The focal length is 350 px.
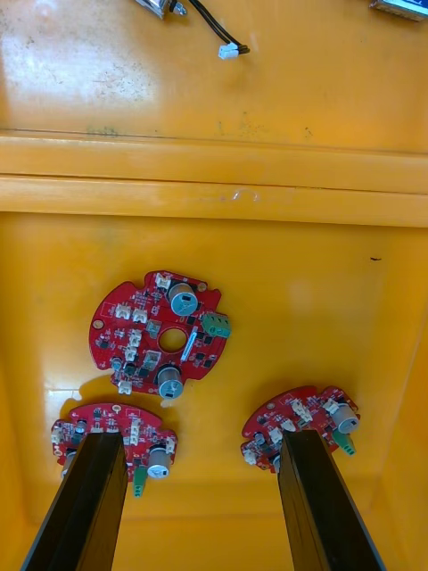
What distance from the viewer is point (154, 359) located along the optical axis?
238 mm

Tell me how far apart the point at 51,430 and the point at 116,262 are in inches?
5.43

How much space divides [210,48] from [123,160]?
0.095 meters

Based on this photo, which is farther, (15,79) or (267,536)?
(267,536)

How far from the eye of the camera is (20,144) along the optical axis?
0.141m

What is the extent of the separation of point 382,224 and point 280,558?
0.294m

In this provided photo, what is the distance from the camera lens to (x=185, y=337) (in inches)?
9.48

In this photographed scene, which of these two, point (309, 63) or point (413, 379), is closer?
point (309, 63)

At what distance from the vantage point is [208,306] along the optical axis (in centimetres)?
23.2

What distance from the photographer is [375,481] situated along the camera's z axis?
0.304 meters

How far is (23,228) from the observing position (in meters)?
0.212

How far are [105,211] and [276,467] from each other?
240 millimetres

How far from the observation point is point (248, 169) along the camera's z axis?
149 mm

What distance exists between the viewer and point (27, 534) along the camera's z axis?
288mm

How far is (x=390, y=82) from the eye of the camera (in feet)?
0.657

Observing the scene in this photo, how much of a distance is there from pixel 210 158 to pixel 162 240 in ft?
0.271

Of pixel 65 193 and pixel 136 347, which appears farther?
pixel 136 347

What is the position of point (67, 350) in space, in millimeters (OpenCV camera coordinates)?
(-95, 51, 241)

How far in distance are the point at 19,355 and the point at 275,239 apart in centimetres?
19.1

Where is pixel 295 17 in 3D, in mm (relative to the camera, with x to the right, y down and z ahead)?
(49, -140, 187)

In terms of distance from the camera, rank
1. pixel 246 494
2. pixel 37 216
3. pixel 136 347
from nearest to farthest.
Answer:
1. pixel 37 216
2. pixel 136 347
3. pixel 246 494

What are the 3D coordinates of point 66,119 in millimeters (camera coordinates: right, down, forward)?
(-78, -88, 196)

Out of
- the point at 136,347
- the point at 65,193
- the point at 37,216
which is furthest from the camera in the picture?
the point at 136,347
